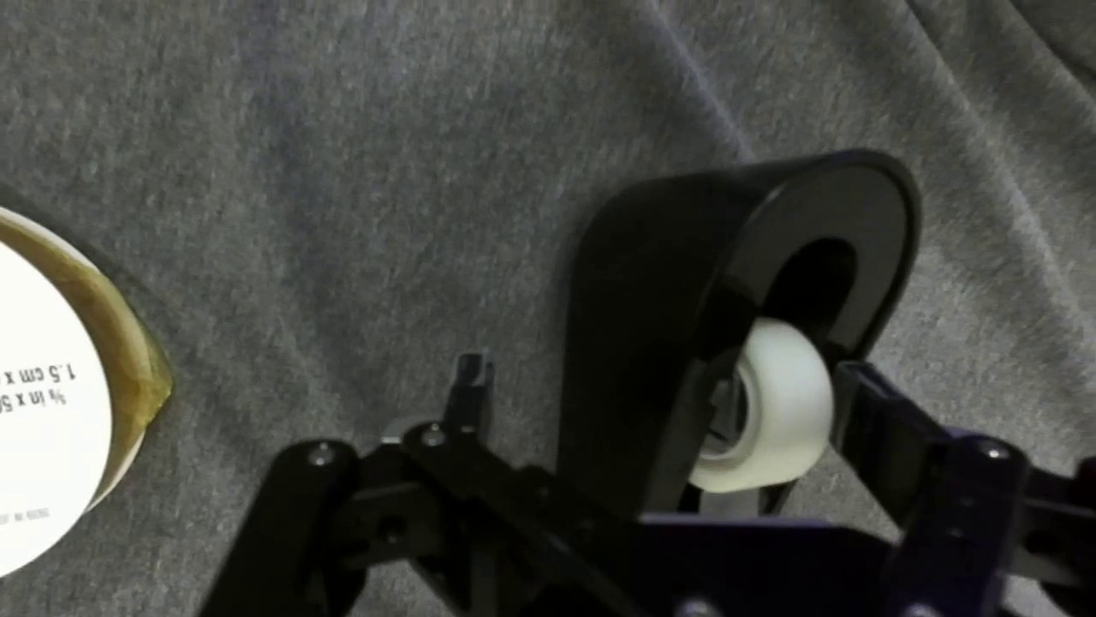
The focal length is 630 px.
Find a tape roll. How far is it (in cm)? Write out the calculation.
Location: (777, 448)
Edges: (747, 488), (808, 340)
Span in pixels = √((808 - 747)² + (488 - 340)²) = 160 px
Actual span ≈ 4.2 cm
Depth = focal length × actual span / span in pixels = 630 × 4.2 / 160 = 16.5 cm
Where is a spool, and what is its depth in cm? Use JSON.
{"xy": [74, 435], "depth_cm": 16.2}
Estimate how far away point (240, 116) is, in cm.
17.6
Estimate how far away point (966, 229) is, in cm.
21.1
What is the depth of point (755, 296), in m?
0.151
